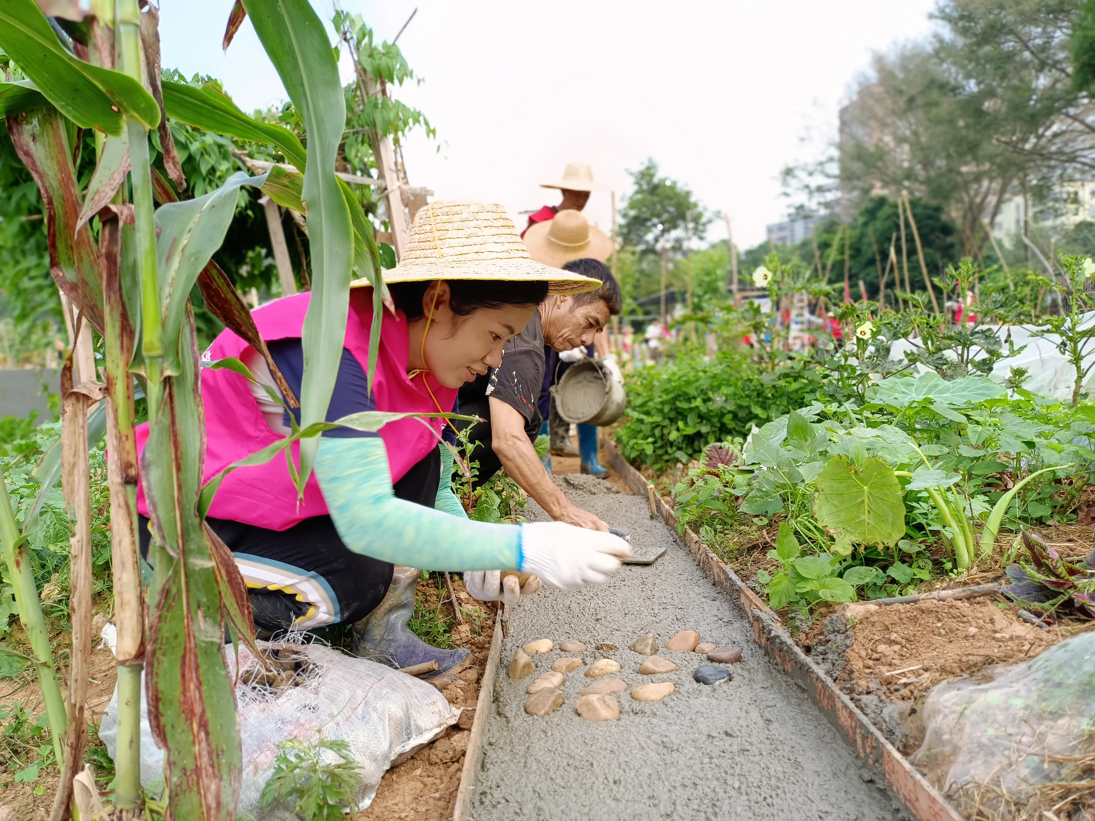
- the white glove near [569, 553] width estimate: 0.09 meters
- the metal bucket near [590, 394] width estimate: 0.25 meters
- the teal arm sleeve near [401, 518] vs the rubber boot near [395, 632] nearer: The teal arm sleeve
- camera depth of the wide-brim straw hat near [474, 250]: 1.63 meters
